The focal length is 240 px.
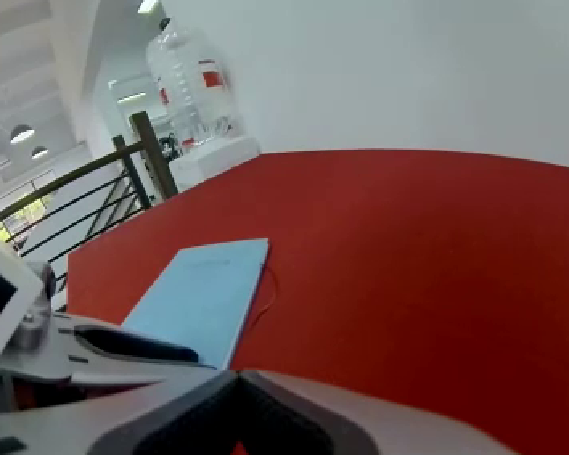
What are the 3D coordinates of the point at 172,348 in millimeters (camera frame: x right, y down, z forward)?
(-82, 92, 157)

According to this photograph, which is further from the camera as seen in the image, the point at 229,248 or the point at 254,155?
the point at 254,155

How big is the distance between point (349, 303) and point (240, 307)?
105 mm

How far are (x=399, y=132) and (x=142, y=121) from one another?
2264 mm

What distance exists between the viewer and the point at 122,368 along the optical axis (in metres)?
0.097

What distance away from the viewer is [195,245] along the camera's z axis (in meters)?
0.382

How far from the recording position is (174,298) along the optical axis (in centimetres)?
25.7

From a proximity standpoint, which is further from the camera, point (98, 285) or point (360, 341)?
point (98, 285)

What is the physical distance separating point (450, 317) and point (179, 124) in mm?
1010

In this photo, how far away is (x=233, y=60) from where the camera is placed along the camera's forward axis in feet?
2.680

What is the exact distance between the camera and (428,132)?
55.7 cm

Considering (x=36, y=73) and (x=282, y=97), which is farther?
(x=36, y=73)

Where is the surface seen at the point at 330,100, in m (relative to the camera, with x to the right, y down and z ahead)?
(0.142, -0.371, 0.688)

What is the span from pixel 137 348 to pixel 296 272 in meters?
0.179

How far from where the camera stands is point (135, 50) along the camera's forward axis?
3.576 metres

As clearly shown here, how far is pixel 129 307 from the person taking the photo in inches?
10.26

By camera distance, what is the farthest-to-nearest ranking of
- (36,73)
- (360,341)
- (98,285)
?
(36,73) → (98,285) → (360,341)

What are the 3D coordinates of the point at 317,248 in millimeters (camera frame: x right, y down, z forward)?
(41, 26, 305)

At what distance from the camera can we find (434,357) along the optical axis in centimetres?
15.3

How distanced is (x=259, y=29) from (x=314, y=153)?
17.76 inches

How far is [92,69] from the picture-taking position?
2226 millimetres

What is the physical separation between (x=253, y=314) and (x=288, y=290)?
0.046 metres

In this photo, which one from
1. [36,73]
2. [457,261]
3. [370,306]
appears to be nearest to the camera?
[370,306]
